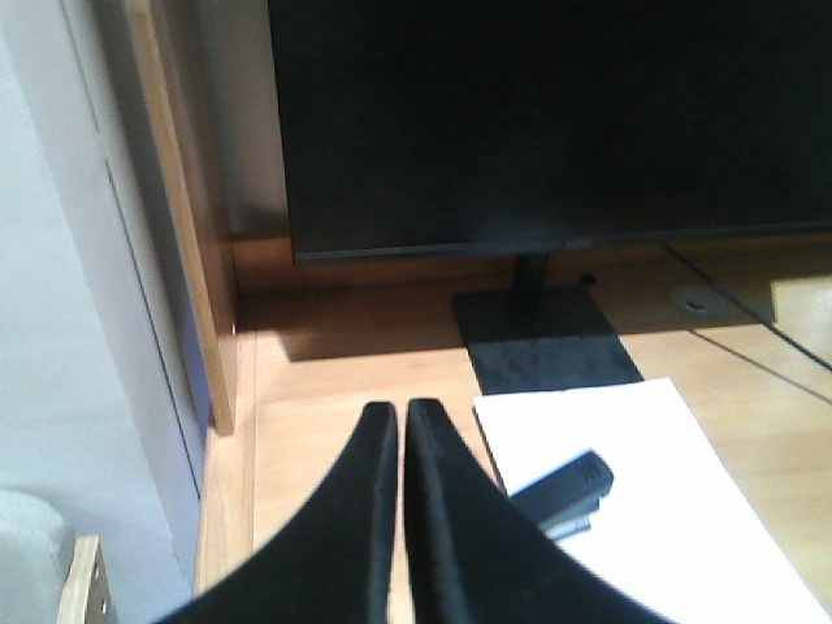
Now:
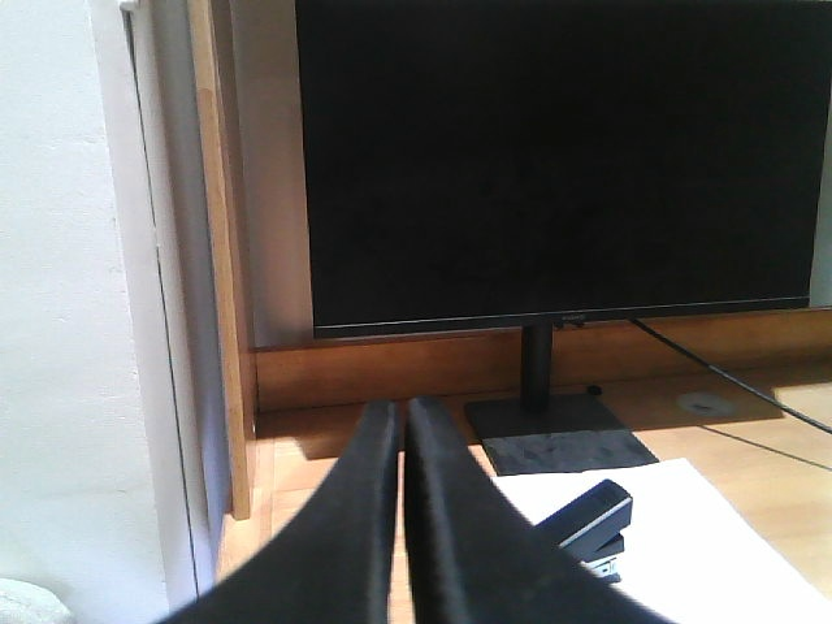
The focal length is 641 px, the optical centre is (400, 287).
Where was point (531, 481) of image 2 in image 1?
[514, 403]
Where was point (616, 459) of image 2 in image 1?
[601, 375]
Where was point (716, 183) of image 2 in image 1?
[767, 99]
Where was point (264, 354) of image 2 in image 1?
[241, 242]
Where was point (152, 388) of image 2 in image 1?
[120, 320]
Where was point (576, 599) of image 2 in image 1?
on the gripper
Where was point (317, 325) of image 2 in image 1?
[298, 250]
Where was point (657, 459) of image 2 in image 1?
[641, 377]
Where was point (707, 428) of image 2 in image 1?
[697, 333]
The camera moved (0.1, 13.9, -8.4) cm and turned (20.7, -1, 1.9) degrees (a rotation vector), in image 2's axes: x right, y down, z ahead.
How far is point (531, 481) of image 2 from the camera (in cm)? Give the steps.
In image 1: (514, 403)
Lens distortion: small
With the camera's turn undone = (514, 403) rotated by (-20.7, 1, -1.9) degrees = (552, 667)
Parallax in y = 667 - 481 = 186 px
Pixels from centre = 667 - 287 = 380 px
Depth = (focal length * move down - pixels from centre * move ahead) / parallax = (641 * 13.9 - 380 * (-8.4)) / 186 = (8909.9 - (-3192)) / 186 = 12101.9 / 186 = 65.1 cm
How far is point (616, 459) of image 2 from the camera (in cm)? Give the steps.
In image 1: (601, 375)
Lens distortion: small
With the camera's turn undone = (601, 375) rotated by (-20.7, 1, -1.9) degrees = (647, 628)
Parallax in y = 628 - 459 = 169 px
Pixels from centre = 628 - 287 = 341 px
Depth = (focal length * move down - pixels from centre * move ahead) / parallax = (641 * 13.9 - 341 * (-8.4)) / 169 = (8909.9 - (-2864.4)) / 169 = 11774.3 / 169 = 69.7 cm
